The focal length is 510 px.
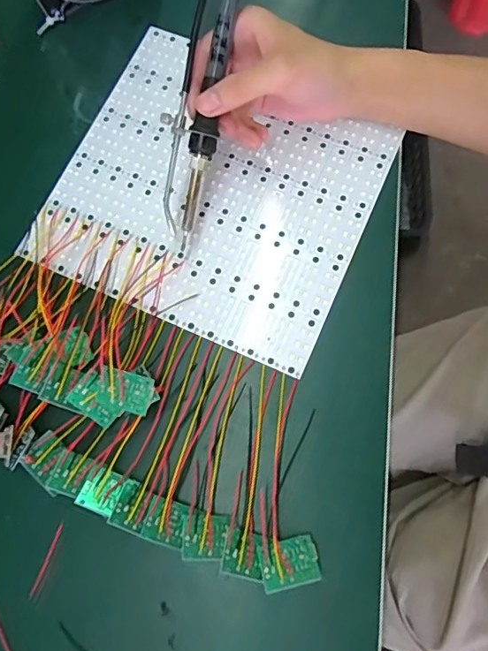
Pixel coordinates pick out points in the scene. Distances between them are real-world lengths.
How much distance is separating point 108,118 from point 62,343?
7.51 inches

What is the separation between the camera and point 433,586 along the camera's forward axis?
1.470 ft

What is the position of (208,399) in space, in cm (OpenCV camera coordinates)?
(-2.4, 5.1, 36.7)

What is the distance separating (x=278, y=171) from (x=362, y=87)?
0.286ft

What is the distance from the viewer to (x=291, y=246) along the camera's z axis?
0.382 m

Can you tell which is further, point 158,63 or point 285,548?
point 158,63

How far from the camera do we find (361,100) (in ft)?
1.173

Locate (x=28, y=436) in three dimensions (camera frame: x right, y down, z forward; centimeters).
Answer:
(-14.3, 7.3, 35.8)

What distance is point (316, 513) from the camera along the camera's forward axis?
385 millimetres

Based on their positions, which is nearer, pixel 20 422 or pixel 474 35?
pixel 20 422

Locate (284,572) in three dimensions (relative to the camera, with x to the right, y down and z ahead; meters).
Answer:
(0.025, 0.150, 0.326)

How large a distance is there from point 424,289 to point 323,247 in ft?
2.520

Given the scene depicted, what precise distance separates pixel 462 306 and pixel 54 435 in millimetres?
923

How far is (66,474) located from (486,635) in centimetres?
37.3

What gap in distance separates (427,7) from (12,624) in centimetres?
142.4

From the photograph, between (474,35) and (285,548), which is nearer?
(285,548)

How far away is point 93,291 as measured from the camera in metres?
0.388

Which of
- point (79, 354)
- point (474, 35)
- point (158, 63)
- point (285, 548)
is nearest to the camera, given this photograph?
point (285, 548)

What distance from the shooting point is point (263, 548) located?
336 millimetres

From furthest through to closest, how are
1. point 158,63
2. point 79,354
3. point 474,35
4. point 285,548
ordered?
point 474,35 > point 158,63 > point 79,354 > point 285,548

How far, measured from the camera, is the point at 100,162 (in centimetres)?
41.2

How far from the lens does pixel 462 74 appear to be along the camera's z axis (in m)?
0.351

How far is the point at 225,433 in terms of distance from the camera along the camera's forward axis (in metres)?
0.362
